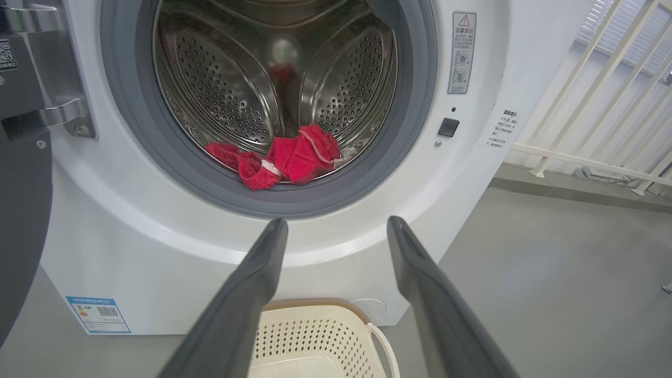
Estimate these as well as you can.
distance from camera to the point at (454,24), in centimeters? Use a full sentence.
The camera is separated from the point at (454,24) by 25.1 centimetres.
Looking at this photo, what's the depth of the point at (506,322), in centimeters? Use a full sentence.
The distance from the camera to the point at (506,322) is 64.0 centimetres.
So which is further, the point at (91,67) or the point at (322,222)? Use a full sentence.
Out of the point at (91,67) and the point at (322,222), the one further from the camera is the point at (322,222).
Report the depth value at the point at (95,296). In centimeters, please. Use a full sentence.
The point at (95,296) is at a depth of 36.5 centimetres.
